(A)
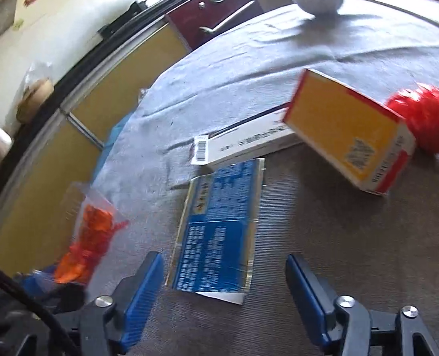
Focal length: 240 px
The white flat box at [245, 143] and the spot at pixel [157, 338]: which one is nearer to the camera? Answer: The spot at pixel [157, 338].
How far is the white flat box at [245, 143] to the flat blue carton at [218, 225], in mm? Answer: Approx. 92 mm.
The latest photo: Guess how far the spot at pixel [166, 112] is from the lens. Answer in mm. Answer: Approx. 376 mm.
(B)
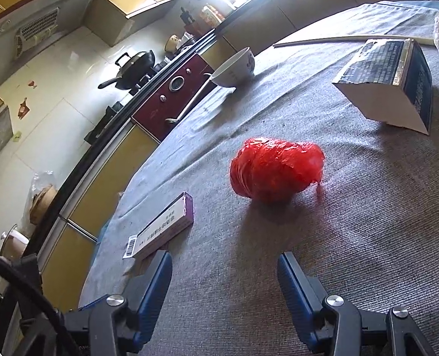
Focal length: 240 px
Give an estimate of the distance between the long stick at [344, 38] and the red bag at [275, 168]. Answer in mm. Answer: Approx. 306 mm.
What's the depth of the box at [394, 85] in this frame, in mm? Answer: Approx. 109 mm.
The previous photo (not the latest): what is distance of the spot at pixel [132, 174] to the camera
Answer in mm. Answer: Approx. 313 mm.
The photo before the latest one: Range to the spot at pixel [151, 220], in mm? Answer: Approx. 235 mm.
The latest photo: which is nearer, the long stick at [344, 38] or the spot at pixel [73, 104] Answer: The long stick at [344, 38].
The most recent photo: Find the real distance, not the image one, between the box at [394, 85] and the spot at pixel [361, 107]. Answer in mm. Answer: Approx. 41 mm.
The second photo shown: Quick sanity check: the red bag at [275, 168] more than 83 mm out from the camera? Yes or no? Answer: Yes.
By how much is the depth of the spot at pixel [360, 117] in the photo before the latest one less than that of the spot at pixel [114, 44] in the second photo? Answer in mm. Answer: 1307 mm.
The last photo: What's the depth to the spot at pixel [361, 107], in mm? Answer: Approx. 149 mm.
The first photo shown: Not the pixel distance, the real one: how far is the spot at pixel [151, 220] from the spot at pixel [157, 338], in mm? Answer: Approx. 122 mm.
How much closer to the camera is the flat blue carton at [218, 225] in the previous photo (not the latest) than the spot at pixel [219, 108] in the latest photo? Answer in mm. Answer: 343 mm.
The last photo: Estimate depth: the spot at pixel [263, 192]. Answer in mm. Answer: Approx. 159 mm.
